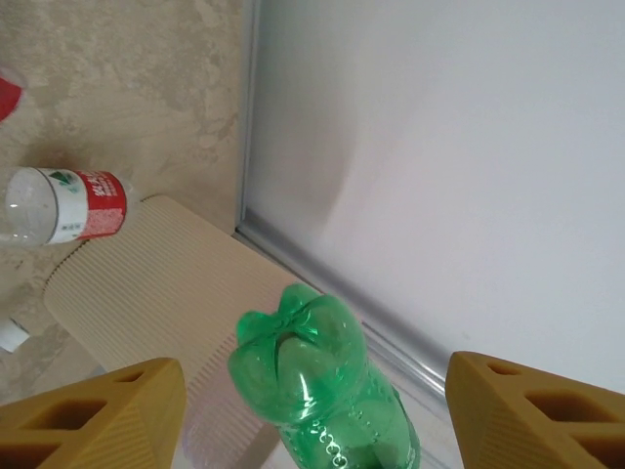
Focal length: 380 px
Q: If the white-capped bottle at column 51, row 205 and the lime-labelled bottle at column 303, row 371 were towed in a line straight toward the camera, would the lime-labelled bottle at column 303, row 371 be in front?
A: yes
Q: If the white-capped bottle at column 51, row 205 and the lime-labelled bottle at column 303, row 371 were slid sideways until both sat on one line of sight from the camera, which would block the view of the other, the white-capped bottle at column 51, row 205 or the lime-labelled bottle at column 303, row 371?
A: the lime-labelled bottle
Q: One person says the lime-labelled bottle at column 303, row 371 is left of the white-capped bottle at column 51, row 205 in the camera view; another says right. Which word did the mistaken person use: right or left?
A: left
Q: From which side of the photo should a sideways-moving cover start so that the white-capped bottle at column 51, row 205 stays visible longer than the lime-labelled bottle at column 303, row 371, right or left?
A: right
